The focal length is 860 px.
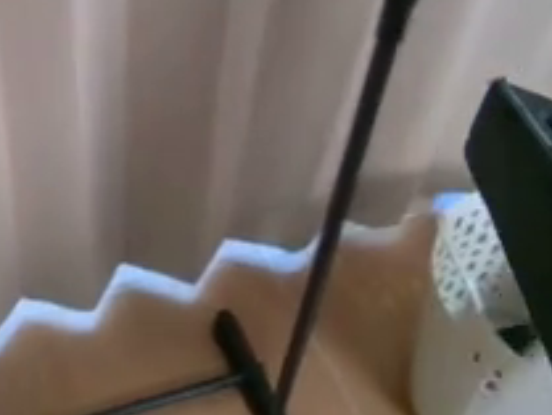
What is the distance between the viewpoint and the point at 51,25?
982mm

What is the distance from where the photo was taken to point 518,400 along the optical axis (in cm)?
117.4

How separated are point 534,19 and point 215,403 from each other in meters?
0.757

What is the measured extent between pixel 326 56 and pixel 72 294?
1.788 feet

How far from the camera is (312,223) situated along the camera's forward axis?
5.017 feet

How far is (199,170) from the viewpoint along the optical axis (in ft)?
4.257

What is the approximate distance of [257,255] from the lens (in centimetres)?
160.7

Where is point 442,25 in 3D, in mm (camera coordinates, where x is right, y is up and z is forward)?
(232, 265, 1315)

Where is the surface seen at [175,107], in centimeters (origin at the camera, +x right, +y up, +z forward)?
(-14.0, 14.1, 120.9)

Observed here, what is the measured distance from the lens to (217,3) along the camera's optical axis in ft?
3.510

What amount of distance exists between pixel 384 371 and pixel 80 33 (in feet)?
2.589

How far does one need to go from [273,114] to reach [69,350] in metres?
0.505

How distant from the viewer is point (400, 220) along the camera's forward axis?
65.85 inches

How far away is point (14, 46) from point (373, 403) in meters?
0.811

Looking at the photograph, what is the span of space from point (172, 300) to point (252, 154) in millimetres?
301

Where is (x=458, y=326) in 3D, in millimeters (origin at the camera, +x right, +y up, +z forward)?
(226, -150, 1205)

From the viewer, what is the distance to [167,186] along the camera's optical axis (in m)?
1.335

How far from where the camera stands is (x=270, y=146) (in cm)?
140.2
